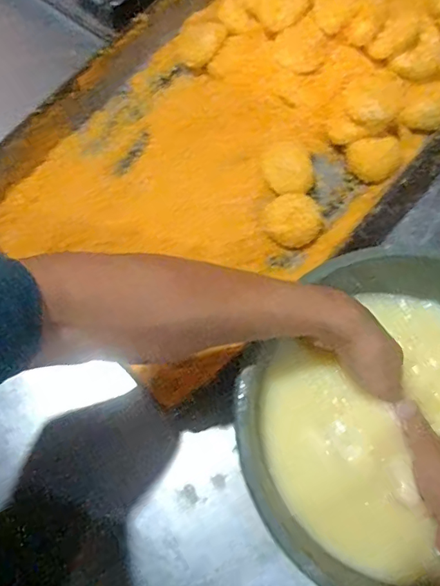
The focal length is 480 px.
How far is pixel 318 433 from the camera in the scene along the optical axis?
43.6 centimetres

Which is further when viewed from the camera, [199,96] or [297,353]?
[199,96]

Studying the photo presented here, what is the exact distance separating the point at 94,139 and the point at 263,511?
1.556ft

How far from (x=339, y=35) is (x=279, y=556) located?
564 mm

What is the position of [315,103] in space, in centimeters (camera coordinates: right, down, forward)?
(11.7, -23.2, 58.6)

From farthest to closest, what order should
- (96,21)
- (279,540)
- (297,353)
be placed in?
(96,21) → (297,353) → (279,540)

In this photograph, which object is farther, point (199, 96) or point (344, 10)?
point (199, 96)

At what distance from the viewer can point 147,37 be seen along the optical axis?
0.61 metres

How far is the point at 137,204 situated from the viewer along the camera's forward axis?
22.69 inches

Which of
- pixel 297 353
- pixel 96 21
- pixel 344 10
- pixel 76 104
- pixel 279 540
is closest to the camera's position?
pixel 279 540

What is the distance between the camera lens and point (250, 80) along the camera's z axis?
59.5cm

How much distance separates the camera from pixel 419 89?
0.57m

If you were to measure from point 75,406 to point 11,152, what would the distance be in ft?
0.98

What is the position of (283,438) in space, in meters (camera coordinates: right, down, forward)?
(0.058, 0.133, 0.440)

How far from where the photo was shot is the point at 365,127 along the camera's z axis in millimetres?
556

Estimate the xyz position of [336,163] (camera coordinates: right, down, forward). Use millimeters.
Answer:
(144, -161, 595)

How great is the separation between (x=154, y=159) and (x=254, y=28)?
20.6 centimetres

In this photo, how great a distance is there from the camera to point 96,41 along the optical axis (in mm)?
700

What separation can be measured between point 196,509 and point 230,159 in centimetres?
40.4

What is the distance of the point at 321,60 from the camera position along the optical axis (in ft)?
1.86

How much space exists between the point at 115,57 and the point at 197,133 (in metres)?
0.14

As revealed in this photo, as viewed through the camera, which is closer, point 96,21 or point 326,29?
point 326,29

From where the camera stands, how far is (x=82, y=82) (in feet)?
1.91
